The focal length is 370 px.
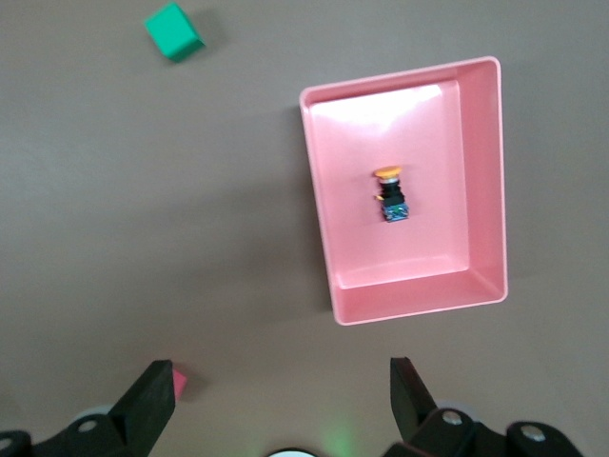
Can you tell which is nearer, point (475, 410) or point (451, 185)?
point (451, 185)

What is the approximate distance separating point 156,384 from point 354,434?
2.182 feet

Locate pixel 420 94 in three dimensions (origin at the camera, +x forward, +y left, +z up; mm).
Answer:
(534, -165, 197)

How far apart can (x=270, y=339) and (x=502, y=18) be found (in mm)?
604

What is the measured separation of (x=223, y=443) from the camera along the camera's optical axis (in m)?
0.698

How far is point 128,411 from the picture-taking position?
0.371ft

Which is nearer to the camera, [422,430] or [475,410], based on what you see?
[422,430]

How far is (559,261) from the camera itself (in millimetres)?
597

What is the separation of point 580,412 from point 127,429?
0.839m

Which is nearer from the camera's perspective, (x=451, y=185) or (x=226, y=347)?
(x=451, y=185)

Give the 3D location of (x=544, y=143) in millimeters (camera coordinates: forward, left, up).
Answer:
(549, -358, 130)

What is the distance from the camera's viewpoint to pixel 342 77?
53.0cm

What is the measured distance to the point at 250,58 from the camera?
524 mm

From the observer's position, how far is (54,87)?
53.4 centimetres

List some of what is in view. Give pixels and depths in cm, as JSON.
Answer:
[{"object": "pink tray", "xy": [482, 182], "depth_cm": 51.6}]

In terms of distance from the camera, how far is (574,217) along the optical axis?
57.8cm

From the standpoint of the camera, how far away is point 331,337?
63.8 centimetres

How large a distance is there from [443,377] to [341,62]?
1.828 feet
